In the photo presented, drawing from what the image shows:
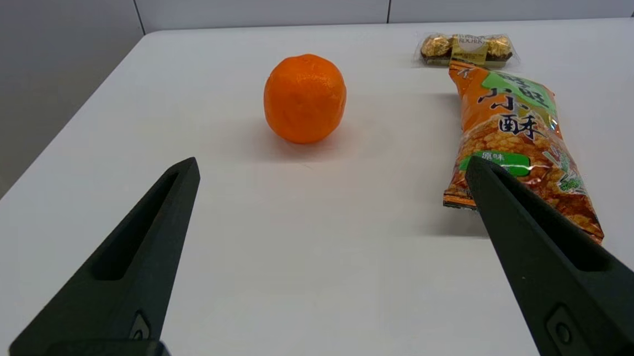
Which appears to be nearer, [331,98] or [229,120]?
[331,98]

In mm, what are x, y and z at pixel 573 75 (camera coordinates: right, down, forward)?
(312, -125, 437)

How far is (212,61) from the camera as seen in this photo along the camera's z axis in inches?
18.73

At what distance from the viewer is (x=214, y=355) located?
0.19 meters

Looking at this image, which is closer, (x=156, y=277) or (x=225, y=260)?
(x=156, y=277)

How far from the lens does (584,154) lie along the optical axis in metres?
0.32

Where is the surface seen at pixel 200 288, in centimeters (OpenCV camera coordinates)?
(-7.5, 7.1, 22.4)

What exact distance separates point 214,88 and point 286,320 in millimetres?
303

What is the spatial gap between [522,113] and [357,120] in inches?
5.82

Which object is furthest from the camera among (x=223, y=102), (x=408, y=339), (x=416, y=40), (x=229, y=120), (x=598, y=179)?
(x=416, y=40)

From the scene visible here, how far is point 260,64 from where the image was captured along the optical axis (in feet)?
1.54

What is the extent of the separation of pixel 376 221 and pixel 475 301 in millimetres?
84

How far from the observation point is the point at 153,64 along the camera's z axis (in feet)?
1.55

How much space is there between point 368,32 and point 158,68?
310 millimetres

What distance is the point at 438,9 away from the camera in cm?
56.4

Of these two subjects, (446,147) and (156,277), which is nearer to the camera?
(156,277)

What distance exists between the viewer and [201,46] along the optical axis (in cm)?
51.5

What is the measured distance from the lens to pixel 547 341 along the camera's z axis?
81mm

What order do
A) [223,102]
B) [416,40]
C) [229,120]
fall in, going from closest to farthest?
[229,120]
[223,102]
[416,40]

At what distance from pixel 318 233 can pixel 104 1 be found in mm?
515

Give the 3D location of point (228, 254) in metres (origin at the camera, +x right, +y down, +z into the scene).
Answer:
(-0.061, 0.053, 0.244)

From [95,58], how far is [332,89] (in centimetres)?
48.7

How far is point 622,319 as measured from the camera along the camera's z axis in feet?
0.21
